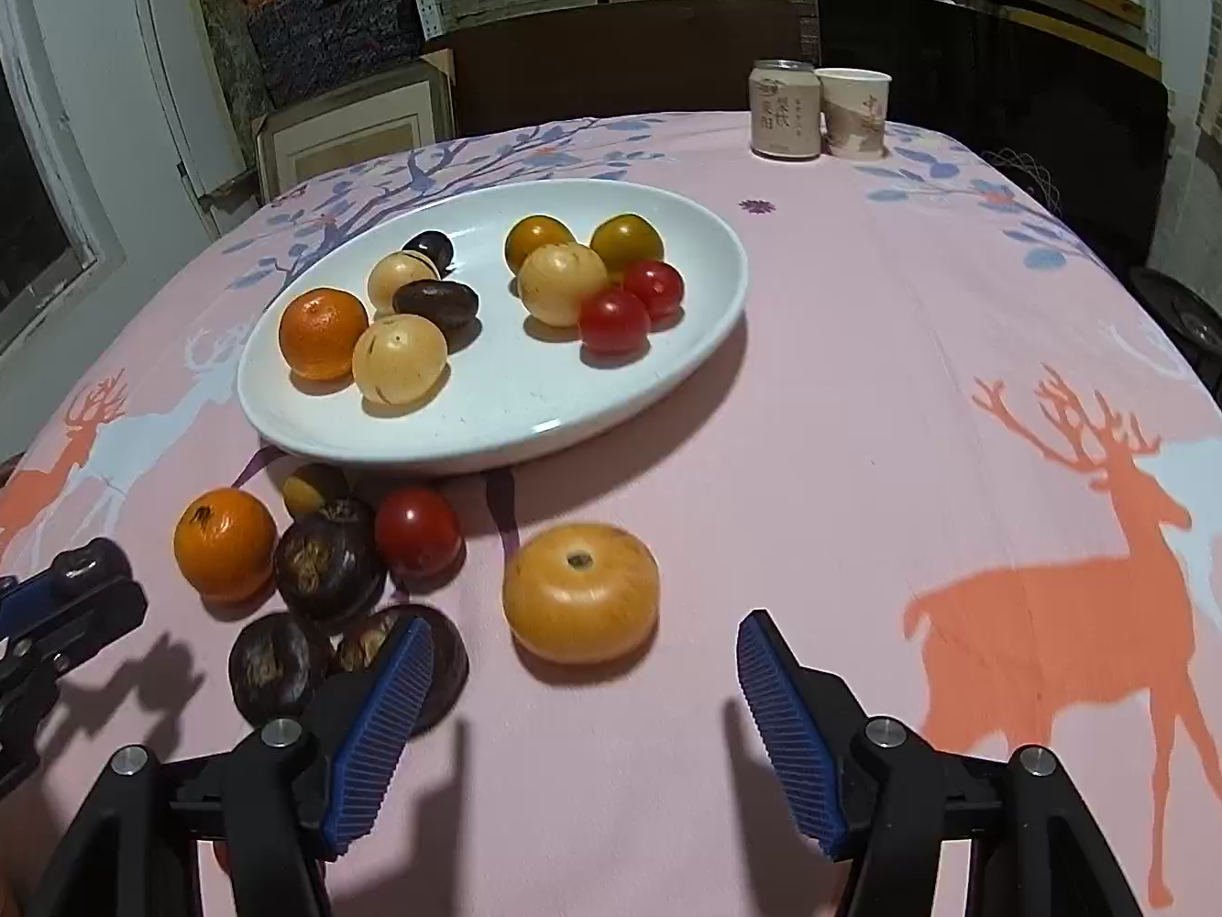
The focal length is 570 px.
If I push the paper cup from its right side, will it move away from the centre or toward the centre of the photo? Toward the centre.
Which way would a fan aimed from the paper cup at the yellow-orange round fruit @ (580, 594) push the air, right or left as seen by the camera? Left.
Scanning the photo from top to bottom, which of the paper cup or the large orange fruit @ (224, 532) would you reach last? The large orange fruit.
If the only one of the yellow-orange round fruit @ (580, 594) and the paper cup left unmoved is the one nearest the lens, is the yellow-orange round fruit @ (580, 594) left unmoved? Yes.
In the camera's view, which way would the large orange fruit @ (224, 532) need to slide to line up with the yellow-orange round fruit @ (580, 594): right or left? Right.
